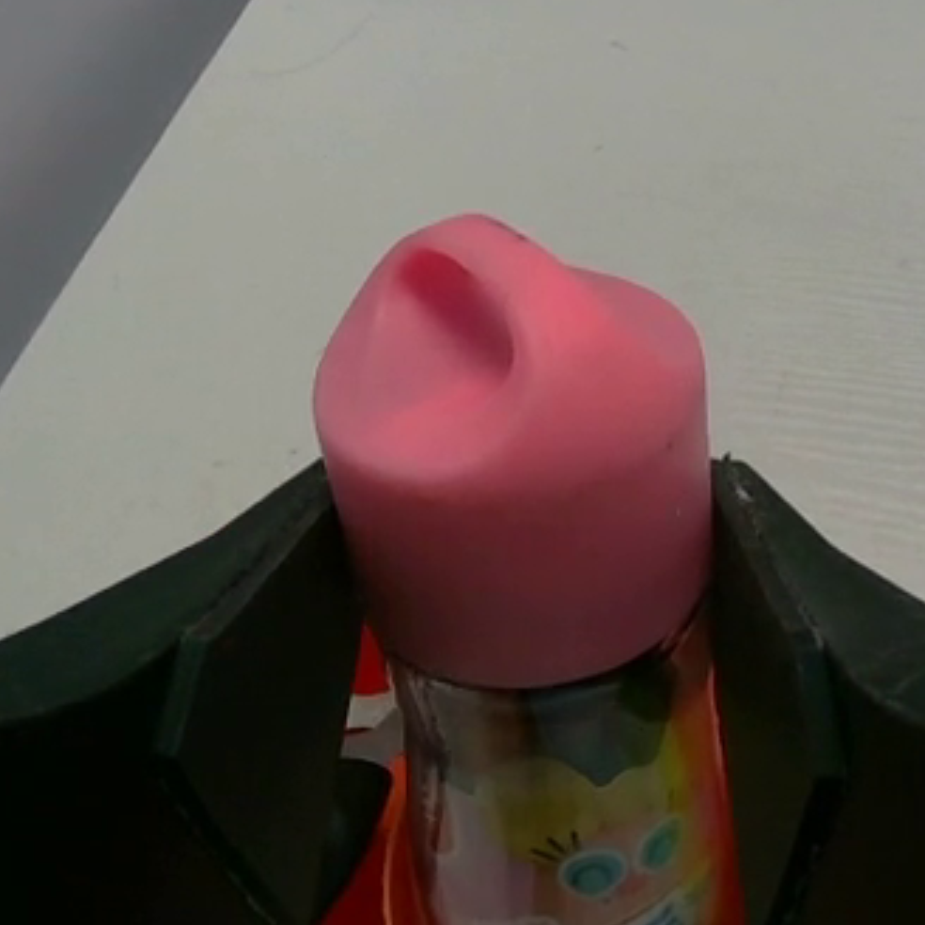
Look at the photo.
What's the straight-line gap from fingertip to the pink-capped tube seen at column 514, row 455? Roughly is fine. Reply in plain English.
From the end effector fingertips to the pink-capped tube seen at column 514, row 455 it is 38 mm.
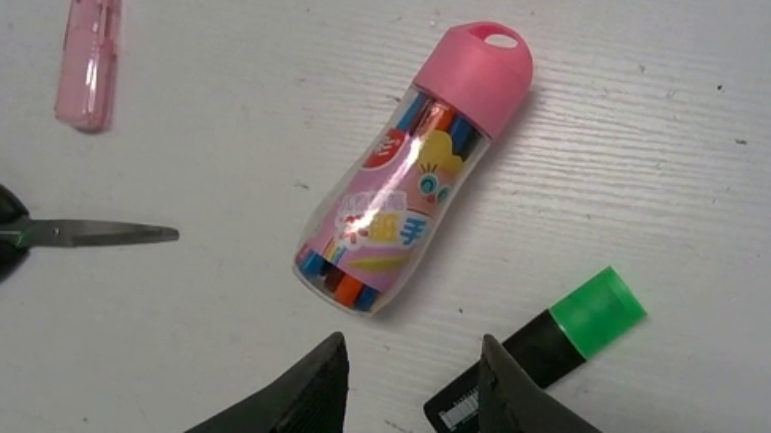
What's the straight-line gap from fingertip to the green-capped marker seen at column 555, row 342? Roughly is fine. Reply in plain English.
From the end effector fingertips to the green-capped marker seen at column 555, row 342 it is 126 mm.
